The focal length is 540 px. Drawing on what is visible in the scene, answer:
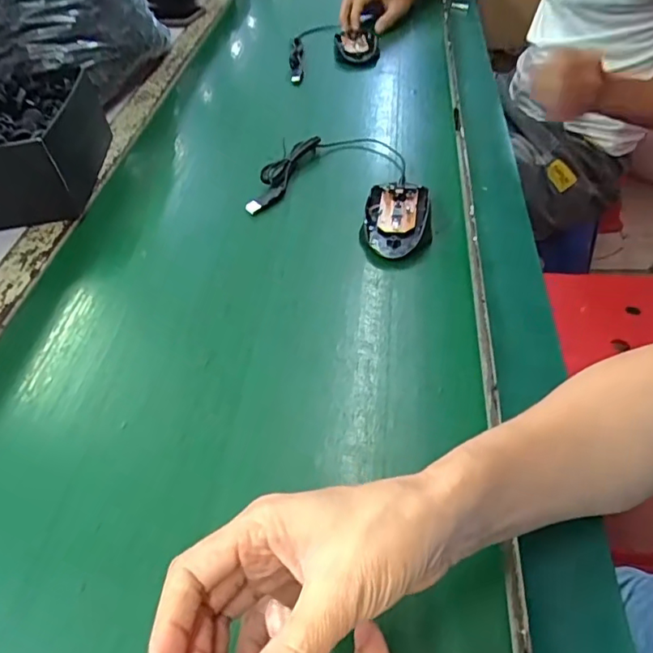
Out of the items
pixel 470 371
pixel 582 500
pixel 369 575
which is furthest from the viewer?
pixel 470 371

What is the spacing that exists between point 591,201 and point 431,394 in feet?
2.35

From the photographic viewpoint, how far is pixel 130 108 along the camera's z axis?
0.77 meters

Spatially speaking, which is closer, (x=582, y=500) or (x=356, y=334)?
(x=582, y=500)

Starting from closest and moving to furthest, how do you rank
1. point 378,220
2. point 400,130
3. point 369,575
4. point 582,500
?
point 369,575 → point 582,500 → point 378,220 → point 400,130

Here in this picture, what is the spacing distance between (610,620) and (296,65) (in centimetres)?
79.8

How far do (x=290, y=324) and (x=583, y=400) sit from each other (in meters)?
0.23

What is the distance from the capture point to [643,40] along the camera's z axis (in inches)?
31.63

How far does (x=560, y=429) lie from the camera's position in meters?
0.28

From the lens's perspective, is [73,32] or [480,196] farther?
[73,32]

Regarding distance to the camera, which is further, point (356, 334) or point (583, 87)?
point (583, 87)

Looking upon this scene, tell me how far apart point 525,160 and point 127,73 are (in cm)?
63.8

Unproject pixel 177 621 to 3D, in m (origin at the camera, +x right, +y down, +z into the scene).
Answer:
(-0.058, 0.116, 0.213)

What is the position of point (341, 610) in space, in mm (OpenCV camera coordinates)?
(6, 106, 203)

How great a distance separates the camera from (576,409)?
11.37 inches

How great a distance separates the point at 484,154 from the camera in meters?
0.59

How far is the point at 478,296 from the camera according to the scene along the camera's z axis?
1.515 ft

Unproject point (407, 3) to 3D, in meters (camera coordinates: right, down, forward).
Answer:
(0.132, -0.530, 0.892)

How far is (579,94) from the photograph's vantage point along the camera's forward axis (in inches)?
26.91

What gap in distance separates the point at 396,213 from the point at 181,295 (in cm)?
21.9

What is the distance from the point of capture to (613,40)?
0.83m

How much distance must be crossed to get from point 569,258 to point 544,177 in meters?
0.20

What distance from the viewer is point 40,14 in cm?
69.6
